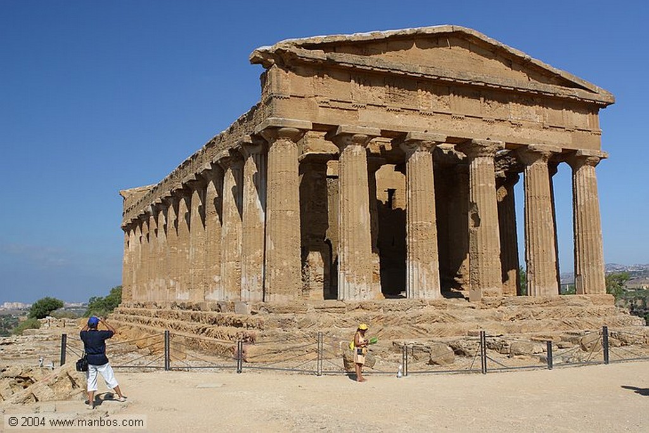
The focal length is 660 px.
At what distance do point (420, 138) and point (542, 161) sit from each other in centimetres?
537

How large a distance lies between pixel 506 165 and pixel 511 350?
1195 centimetres

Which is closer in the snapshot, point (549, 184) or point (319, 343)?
point (319, 343)

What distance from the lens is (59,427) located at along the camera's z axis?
361 inches

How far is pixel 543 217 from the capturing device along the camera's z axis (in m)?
23.8

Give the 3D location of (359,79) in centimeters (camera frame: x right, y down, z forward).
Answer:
(113, -439, 2114)

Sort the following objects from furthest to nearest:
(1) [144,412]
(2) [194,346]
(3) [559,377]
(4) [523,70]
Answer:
(4) [523,70] → (2) [194,346] → (3) [559,377] → (1) [144,412]

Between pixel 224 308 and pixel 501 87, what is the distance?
12280 millimetres

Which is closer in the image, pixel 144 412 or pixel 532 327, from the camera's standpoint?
pixel 144 412

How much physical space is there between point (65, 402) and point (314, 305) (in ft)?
30.8

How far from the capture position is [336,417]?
991cm

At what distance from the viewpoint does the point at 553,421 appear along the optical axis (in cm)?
963

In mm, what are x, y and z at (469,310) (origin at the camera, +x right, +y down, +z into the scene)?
(4695, 3052, 21328)

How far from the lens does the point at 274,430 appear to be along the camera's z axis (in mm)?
9062

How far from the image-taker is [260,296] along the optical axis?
21.2 meters

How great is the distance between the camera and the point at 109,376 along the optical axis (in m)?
10.6

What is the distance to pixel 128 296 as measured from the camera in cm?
4322

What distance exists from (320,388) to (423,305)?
345 inches

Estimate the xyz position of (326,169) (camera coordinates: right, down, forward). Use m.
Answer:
(0.06, -1.77, 25.06)

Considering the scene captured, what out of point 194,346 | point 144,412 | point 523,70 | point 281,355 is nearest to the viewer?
point 144,412

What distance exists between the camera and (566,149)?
80.2ft

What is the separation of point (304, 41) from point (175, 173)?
47.1 feet

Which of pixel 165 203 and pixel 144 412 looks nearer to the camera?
pixel 144 412
